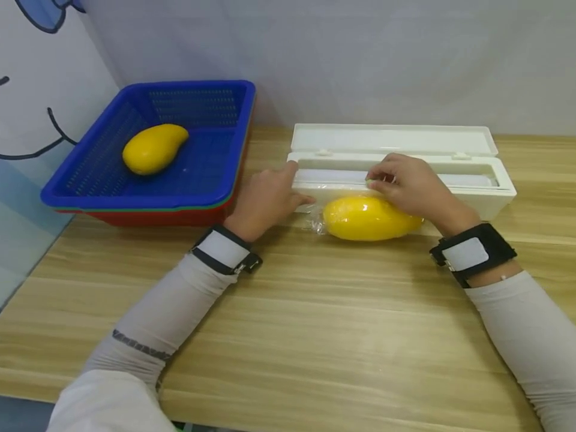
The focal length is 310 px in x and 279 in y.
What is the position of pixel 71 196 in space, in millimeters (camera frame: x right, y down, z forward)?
(-321, -31, 470)

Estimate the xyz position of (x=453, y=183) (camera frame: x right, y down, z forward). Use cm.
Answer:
(25.9, -5.6, 46.5)

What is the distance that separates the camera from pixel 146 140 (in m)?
0.561

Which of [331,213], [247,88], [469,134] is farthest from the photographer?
[247,88]

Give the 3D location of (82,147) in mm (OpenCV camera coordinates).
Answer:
(-331, -123, 511)

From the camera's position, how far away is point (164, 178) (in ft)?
1.883

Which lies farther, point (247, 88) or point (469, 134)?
point (247, 88)

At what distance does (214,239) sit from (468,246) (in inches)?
11.76

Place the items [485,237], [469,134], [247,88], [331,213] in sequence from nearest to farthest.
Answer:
1. [485,237]
2. [331,213]
3. [469,134]
4. [247,88]

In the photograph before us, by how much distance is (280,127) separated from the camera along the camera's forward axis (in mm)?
661

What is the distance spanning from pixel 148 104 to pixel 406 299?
62.9 centimetres

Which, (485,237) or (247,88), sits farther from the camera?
(247,88)

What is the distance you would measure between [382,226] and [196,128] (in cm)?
46.2

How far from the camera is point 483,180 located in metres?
0.463

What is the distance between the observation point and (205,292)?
1.240ft

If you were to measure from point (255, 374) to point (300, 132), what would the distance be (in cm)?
41.5

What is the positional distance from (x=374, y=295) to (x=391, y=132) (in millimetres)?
306

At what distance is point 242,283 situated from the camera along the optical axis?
0.453 m

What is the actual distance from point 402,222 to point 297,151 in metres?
0.214

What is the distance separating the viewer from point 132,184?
1.840 ft

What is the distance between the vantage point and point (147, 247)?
518 millimetres

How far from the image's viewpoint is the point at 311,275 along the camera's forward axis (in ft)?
1.459
